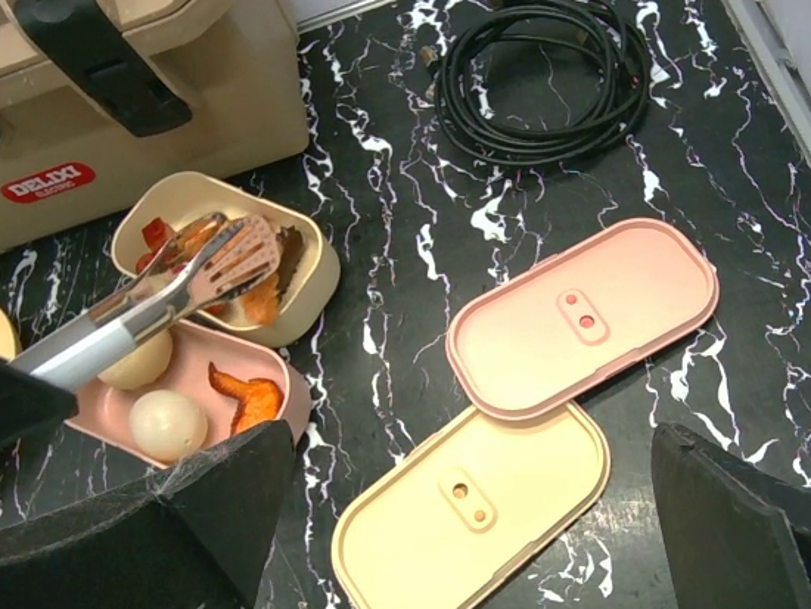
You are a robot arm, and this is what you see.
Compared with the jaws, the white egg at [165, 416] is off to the left.
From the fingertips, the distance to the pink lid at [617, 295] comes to 12 inches.
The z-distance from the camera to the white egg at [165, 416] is 17 inches.
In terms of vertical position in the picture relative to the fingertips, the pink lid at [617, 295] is further up.
